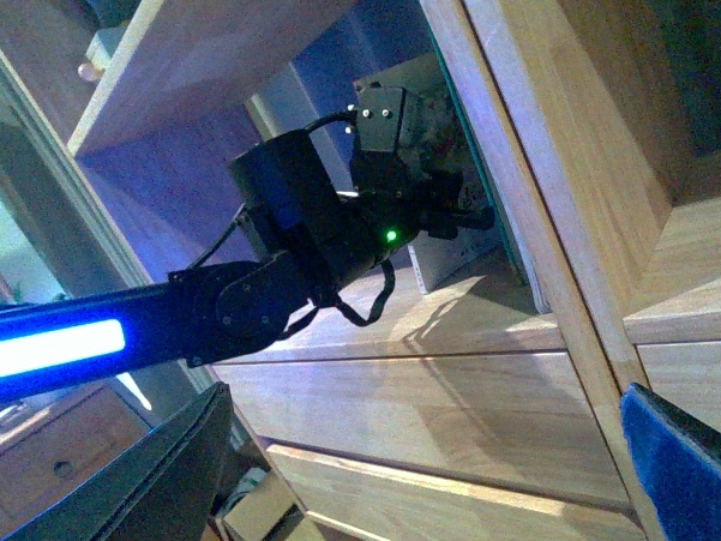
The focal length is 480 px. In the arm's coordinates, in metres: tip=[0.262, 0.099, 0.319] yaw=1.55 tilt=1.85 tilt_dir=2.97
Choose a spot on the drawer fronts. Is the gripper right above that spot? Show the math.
Drawer fronts: at (420, 409)
Spot straight below the gripper: below the picture
Offset right in the picture ≈ -0.047 m
Offset up in the picture ≈ 0.312 m
Picture right, in the arm's axes = (cos(yaw), sin(yaw)) = (cos(1.55), sin(1.55)) = (0.021, 1.000)
Picture up, in the arm's axes = (-sin(yaw), cos(yaw)) = (-1.000, 0.021)
Move = offset right × picture right + offset up × picture up = -0.047 × (0.021, 1.000) + 0.312 × (-1.000, 0.021) = (-0.313, -0.040) m
New position = tip + move = (0.262, 0.099) + (-0.313, -0.040) = (-0.051, 0.059) m
Distance to move = √((-0.313)² + (-0.040)²) = 0.316 m
Lined up (within 0.02 m)? 0.316 ≥ 0.02, so no
